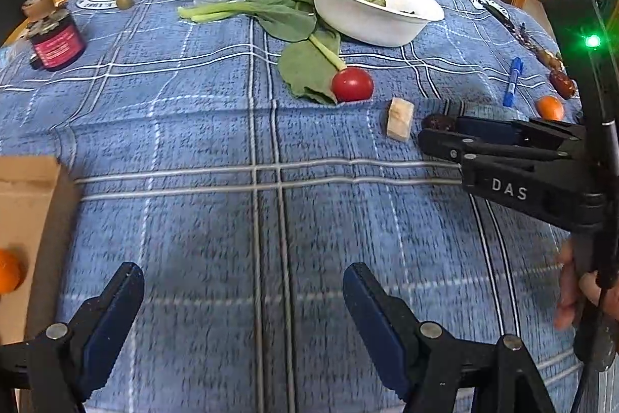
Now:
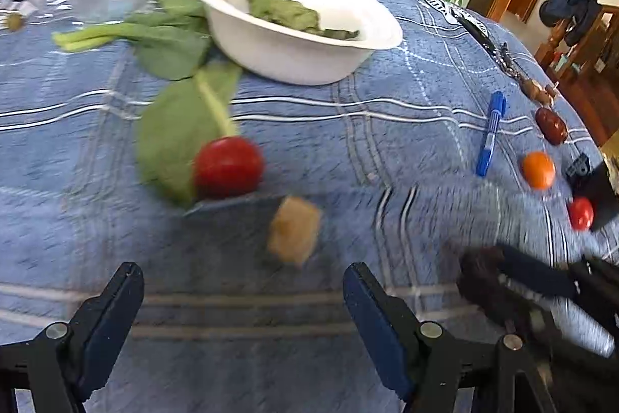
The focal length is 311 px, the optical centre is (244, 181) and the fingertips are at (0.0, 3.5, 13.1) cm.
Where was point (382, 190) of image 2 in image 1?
[445, 102]
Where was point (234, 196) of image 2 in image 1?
[360, 100]
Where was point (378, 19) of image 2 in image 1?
[425, 4]
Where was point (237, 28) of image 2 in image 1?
[339, 4]
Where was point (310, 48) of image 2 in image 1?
[388, 19]
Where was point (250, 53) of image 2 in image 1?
[348, 23]
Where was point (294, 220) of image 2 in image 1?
[401, 109]
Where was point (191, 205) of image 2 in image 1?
[336, 103]
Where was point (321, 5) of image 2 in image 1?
out of view
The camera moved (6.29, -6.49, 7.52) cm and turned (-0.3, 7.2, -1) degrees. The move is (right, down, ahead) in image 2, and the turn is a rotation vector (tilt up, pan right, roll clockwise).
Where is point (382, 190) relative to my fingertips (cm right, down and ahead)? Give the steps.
Match in image 1: (445, 102)
Lens distortion: too large to triangulate
Depth by eye ≈ 14.6 cm
Right of the camera ≈ 7.0 cm
Down from the camera ≈ 0.4 cm
From the fingertips = (right, down, depth) - fingertips = (7.0, 0.4, 14.6) - (0.0, 3.5, 13.1) = (7.0, -3.1, 1.5) cm
If I closed now, would that point be between the fingertips? no
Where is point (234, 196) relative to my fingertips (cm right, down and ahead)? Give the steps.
Match in image 1: (360, 100)
Lens distortion: too large to triangulate
Depth by eye ≈ 14.2 cm
Right of the camera = (x - centre x) · depth / focal length = (234 - 244) · 14.2 / 311 = -0.5 cm
Down from the camera = (y - centre y) · depth / focal length = (196 - 181) · 14.2 / 311 = 0.7 cm
From the fingertips = (right, down, depth) - fingertips = (-0.5, 0.7, 14.2) - (0.0, 3.5, 13.1) = (-0.5, -2.8, 1.1) cm
If I closed now, would that point be between the fingertips? no
